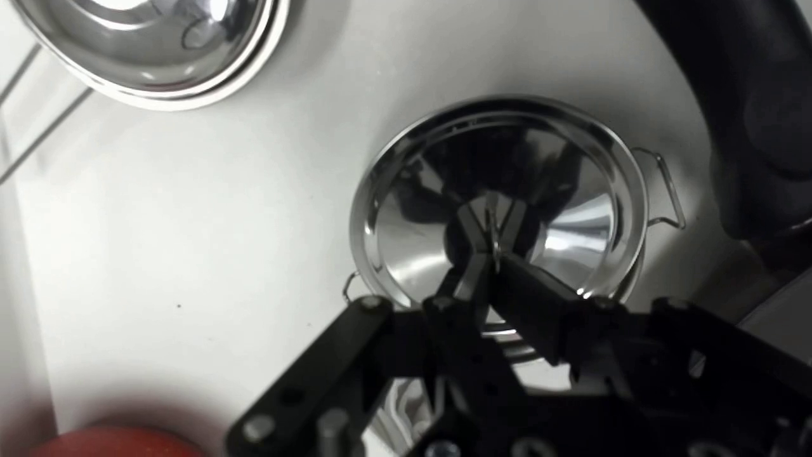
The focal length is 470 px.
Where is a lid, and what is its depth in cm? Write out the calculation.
Pixel: (509, 162)
Edges: (353, 206), (646, 192)
Size in pixels = sqrt((646 - 353)^2 + (206 - 192)^2) = 293 px
Physical size: about 11.4 cm
Depth = focal length * physical size / size in pixels = 470 * 11.4 / 293 = 18.3 cm
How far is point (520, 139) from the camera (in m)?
0.18
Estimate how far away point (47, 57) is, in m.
0.19
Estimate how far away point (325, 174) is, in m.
0.20
